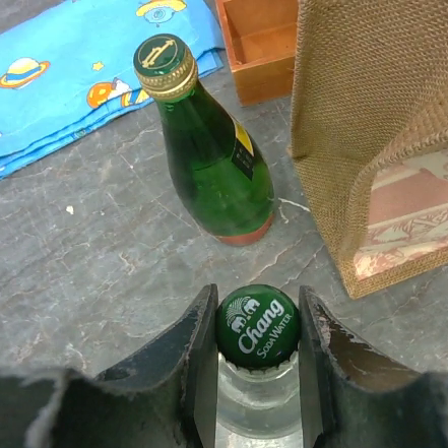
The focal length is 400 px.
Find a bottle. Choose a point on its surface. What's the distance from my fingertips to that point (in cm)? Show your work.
Where the fingertips would meet: at (259, 294), depth: about 14.9 cm
Bottle: at (217, 167), depth: about 23.8 cm
Ahead = object depth - fingertip depth = 23.8 - 14.9 = 8.9 cm
Right of the fingertips: about -2.7 cm
Down from the fingertips: about -6.5 cm
Total distance = sqrt(ahead^2 + right^2 + down^2) = sqrt(8.9^2 + (-2.7)^2 + (-6.5)^2) = 11.3 cm
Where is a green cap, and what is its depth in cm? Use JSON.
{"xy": [256, 325], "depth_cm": 12.0}
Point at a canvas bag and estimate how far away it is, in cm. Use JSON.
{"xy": [417, 86], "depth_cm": 19.2}
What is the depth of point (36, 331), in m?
0.34
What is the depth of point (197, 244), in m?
0.35
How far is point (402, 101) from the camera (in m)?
0.21
